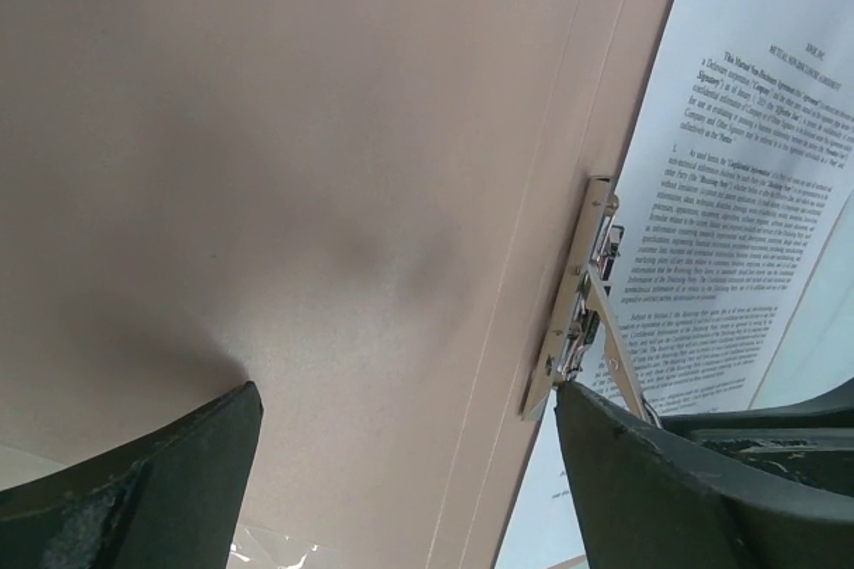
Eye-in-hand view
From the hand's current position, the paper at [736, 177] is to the right.
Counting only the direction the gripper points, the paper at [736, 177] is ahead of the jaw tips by 4.6 inches.
